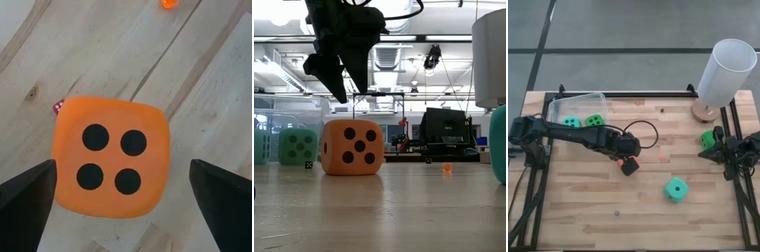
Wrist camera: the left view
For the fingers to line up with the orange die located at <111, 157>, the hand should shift 0.005 m to the left.
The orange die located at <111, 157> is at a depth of 0.146 m.
